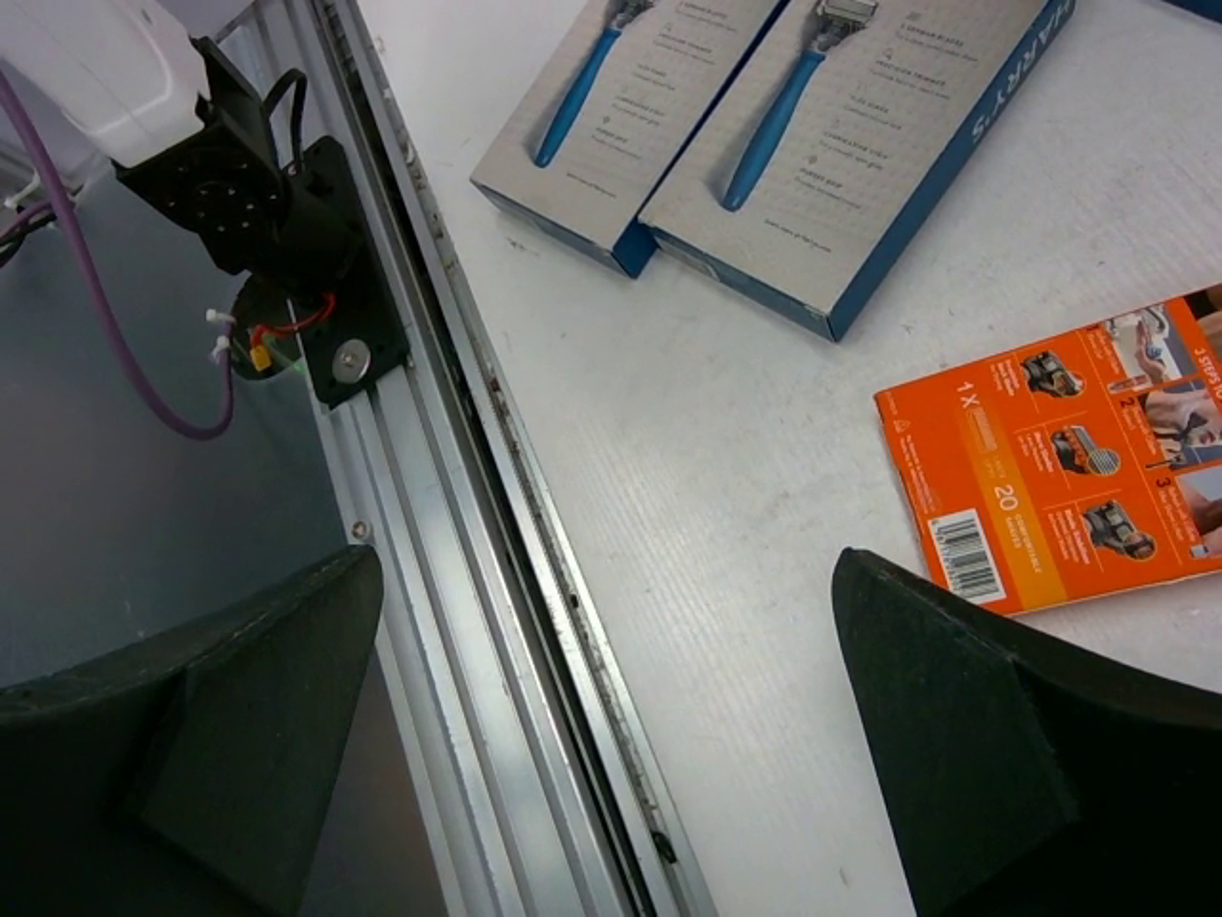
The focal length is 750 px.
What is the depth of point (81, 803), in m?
0.07
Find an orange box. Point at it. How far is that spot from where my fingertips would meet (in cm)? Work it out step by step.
Where the fingertips would meet: at (592, 550), depth ≈ 14.9 cm
Orange box: at (1066, 486), depth ≈ 27.4 cm
Forward = object depth - fingertip depth = 27.4 - 14.9 = 12.5 cm
Right of the fingertips ≈ 17.2 cm
Down from the fingertips ≈ -0.8 cm
Straight-line distance = sqrt(forward^2 + right^2 + down^2) = sqrt(12.5^2 + 17.2^2 + (-0.8)^2) = 21.3 cm
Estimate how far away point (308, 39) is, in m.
0.57
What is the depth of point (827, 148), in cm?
33.7
